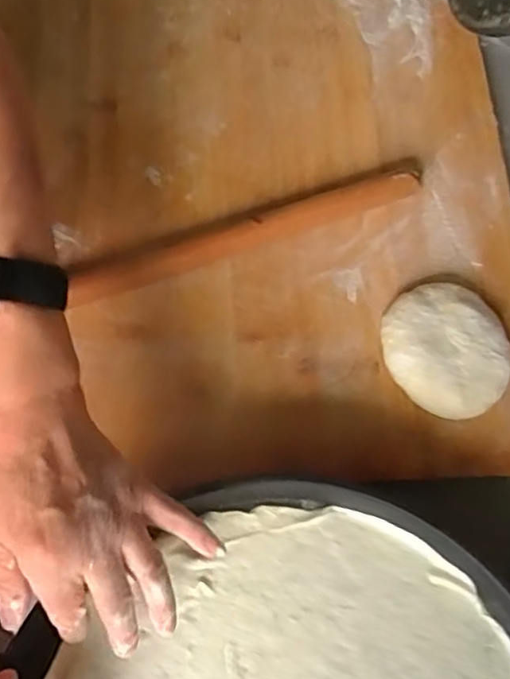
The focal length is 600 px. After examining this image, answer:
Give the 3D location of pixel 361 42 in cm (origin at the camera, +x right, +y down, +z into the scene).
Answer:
(9.2, -26.0, 51.8)

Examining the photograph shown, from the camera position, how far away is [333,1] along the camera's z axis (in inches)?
20.87

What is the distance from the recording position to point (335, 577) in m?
0.390

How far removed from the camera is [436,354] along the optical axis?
1.444 feet

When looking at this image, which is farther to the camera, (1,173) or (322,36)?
(322,36)

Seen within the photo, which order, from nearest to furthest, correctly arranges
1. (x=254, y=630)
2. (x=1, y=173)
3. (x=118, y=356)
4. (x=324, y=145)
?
(x=1, y=173) → (x=254, y=630) → (x=118, y=356) → (x=324, y=145)

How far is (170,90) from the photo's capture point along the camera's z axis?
1.615 feet

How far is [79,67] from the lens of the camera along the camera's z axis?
491 mm

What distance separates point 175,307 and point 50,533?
0.199 metres

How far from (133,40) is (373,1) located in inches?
8.69

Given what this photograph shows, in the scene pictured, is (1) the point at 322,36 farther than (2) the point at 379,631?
Yes

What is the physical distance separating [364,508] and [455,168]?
28.9 centimetres

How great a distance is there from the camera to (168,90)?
1.614 ft

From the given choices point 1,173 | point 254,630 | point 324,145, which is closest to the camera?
point 1,173

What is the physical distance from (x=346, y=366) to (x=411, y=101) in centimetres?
24.2

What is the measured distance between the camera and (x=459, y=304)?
1.490ft

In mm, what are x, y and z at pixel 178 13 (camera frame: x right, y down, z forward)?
(-68, -288, 511)

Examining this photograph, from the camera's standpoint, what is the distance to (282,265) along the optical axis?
1.542 feet

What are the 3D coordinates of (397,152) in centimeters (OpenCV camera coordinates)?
(11.7, -15.6, 49.9)

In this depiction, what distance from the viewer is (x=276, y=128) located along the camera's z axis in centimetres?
49.2

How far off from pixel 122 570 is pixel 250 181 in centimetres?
30.2

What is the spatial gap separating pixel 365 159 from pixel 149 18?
0.739 ft

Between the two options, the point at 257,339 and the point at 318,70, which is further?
the point at 318,70
